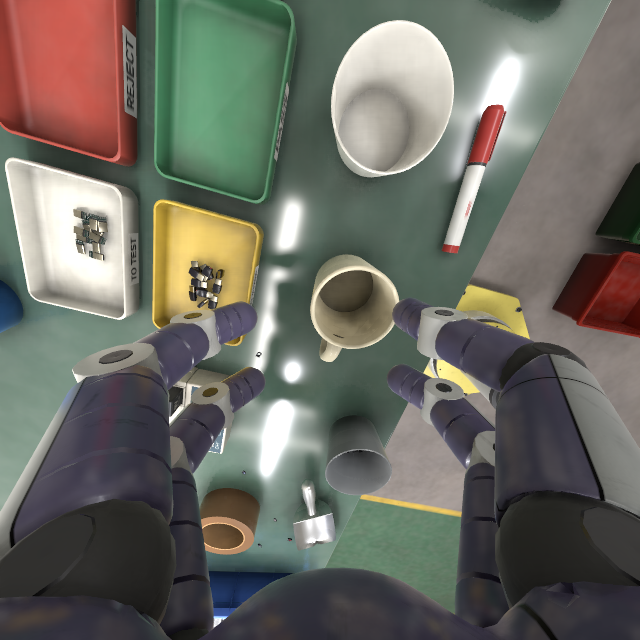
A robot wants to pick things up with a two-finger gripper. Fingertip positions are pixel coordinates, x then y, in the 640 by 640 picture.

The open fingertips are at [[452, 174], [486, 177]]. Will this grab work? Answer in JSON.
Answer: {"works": true}

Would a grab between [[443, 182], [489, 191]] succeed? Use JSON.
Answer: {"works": true}

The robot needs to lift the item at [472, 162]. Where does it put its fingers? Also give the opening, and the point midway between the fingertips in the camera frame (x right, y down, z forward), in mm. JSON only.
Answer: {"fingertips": [[449, 183], [483, 188]], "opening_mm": 38, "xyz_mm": [158, -144, 262]}

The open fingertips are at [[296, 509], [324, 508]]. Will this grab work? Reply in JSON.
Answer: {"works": false, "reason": "slips"}

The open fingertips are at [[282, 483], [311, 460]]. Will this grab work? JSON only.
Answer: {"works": false, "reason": "slips"}

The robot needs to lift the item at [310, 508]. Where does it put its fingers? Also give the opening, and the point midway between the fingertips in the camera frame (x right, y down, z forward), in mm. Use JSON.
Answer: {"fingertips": [[299, 489], [321, 487]], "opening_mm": 38, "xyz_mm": [-17, 304, 438]}

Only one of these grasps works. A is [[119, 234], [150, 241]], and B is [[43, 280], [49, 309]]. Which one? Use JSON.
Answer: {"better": "A", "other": "finger_hits_object"}

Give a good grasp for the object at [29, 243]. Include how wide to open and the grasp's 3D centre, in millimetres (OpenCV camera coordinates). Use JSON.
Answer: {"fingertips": [[119, 239], [151, 245]], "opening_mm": 36, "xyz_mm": [-212, -89, 280]}

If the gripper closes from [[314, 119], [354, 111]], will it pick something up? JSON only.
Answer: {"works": true}

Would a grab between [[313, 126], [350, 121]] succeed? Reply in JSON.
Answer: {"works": true}

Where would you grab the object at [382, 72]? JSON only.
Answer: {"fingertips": [[395, 97], [421, 18]]}

